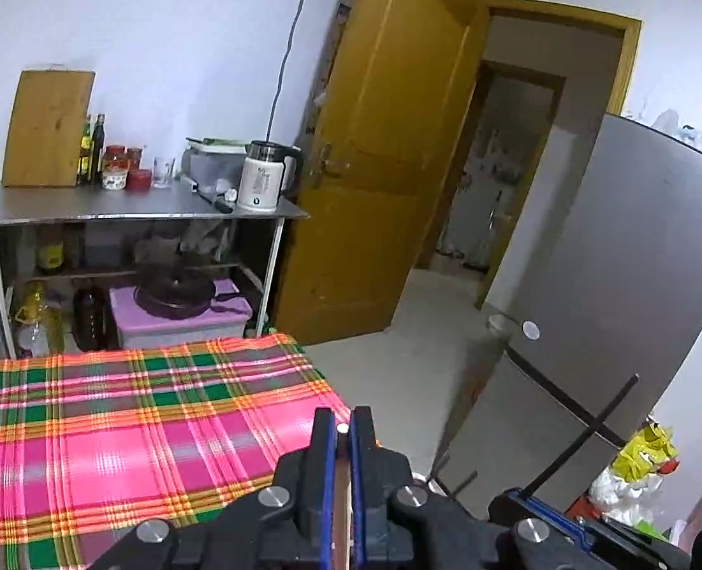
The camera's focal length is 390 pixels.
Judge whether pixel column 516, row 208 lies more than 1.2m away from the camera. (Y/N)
Y

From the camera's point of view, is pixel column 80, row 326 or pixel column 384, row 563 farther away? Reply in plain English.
I'd go with pixel column 80, row 326.

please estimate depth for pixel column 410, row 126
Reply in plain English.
Its depth is about 1.68m.

